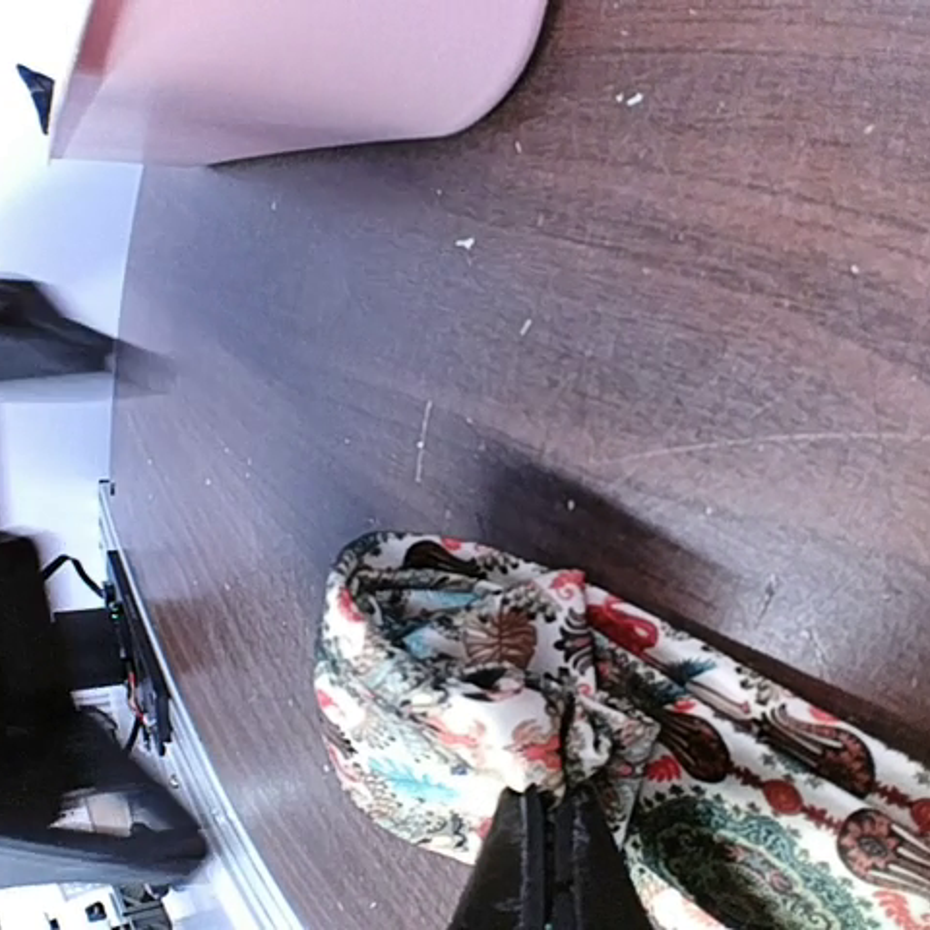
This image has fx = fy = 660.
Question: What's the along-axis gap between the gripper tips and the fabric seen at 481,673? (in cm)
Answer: 0.6

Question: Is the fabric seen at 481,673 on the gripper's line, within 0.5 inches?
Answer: no

